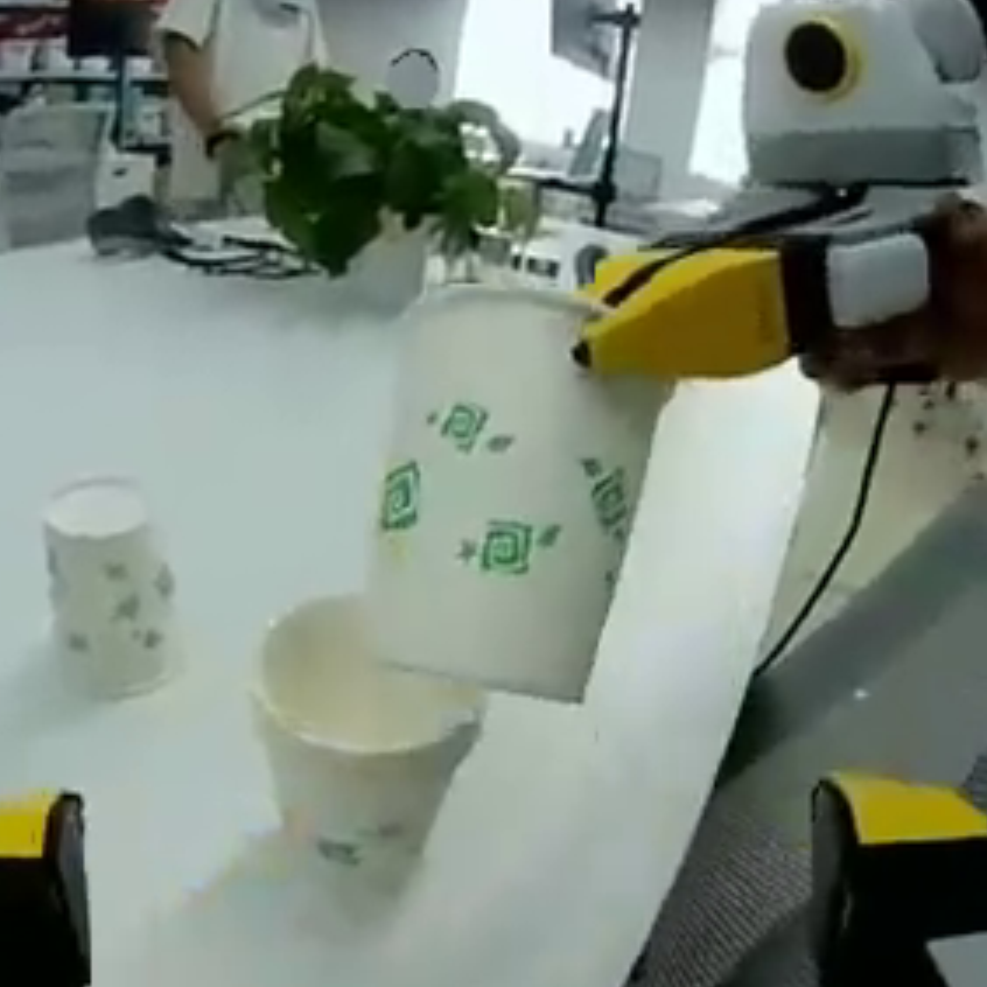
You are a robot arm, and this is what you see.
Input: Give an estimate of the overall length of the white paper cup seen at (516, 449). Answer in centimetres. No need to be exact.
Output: 8 cm.
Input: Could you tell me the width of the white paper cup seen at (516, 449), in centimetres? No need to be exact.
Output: 6 cm.
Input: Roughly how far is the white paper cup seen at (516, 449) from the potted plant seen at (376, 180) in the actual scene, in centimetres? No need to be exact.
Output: 74 cm.
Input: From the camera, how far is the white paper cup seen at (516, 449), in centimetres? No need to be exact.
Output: 15 cm.
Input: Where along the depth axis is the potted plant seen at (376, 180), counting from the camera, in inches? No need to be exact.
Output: 32 in.
